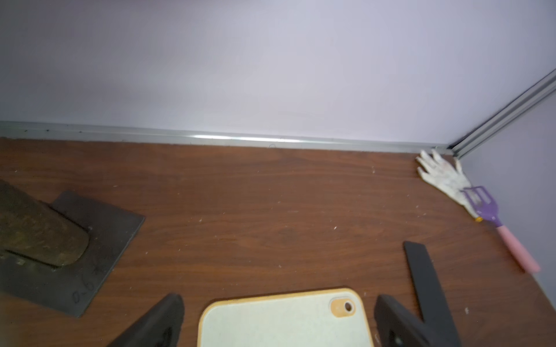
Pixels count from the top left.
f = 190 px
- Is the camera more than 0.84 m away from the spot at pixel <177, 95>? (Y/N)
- N
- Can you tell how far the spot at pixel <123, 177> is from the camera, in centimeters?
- 36.6 cm
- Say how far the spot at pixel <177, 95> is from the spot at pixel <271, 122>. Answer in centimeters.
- 18.5 cm
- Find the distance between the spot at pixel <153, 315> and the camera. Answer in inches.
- 2.9 in
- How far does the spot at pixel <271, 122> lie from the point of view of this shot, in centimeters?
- 42.7 cm
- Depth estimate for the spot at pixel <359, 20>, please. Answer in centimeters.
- 29.2 cm
